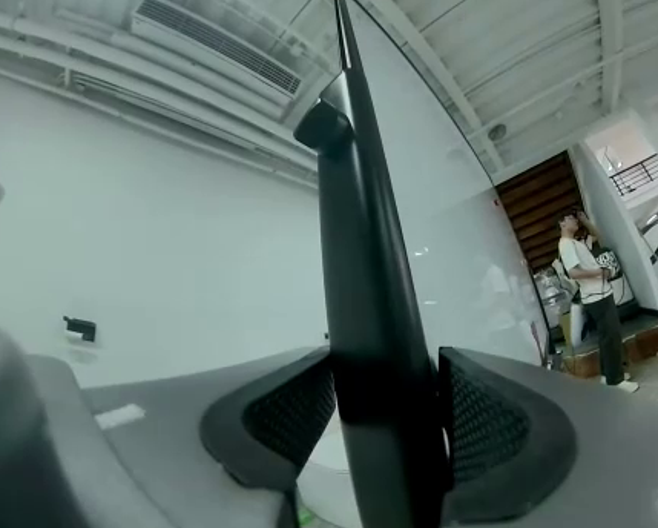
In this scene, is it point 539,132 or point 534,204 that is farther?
point 534,204

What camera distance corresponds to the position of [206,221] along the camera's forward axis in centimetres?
161.0

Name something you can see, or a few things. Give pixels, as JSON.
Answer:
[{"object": "whiteboard", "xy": [414, 189]}]

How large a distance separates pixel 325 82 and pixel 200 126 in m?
1.079

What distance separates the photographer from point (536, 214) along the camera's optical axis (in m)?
2.580

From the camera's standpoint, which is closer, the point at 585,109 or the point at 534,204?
the point at 585,109

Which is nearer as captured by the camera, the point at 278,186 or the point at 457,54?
the point at 457,54

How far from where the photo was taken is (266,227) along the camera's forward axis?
6.202 feet

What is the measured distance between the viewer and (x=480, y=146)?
205.6cm

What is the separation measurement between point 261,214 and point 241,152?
581 mm

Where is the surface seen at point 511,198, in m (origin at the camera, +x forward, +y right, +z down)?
(2.653, 2.678, -0.946)

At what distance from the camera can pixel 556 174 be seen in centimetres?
206.5

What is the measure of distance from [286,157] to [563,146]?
3152 millimetres

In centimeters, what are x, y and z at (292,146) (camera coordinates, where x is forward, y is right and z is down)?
(186.7, -34.7, -98.6)

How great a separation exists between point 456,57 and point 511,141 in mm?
1453

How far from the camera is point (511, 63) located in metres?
1.102

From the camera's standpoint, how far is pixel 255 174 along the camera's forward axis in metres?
1.994

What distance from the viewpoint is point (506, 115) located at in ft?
4.723
